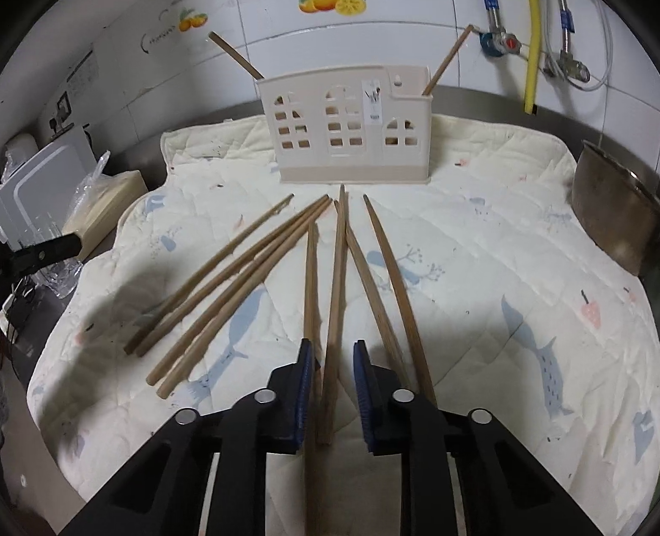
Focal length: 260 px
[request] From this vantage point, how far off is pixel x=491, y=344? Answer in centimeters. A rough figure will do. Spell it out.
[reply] thirteen centimetres
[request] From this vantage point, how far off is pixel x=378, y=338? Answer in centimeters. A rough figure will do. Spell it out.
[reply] fifteen centimetres
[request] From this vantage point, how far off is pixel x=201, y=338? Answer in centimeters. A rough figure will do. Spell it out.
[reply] sixteen centimetres
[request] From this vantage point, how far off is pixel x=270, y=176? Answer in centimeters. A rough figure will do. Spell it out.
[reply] thirty-five centimetres
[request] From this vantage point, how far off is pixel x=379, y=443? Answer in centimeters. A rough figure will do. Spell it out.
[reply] six centimetres
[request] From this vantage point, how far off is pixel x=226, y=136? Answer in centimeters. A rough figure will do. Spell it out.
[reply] thirty-seven centimetres
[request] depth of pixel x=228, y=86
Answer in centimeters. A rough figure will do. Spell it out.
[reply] thirty-five centimetres
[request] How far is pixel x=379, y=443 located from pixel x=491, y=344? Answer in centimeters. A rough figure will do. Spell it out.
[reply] eleven centimetres
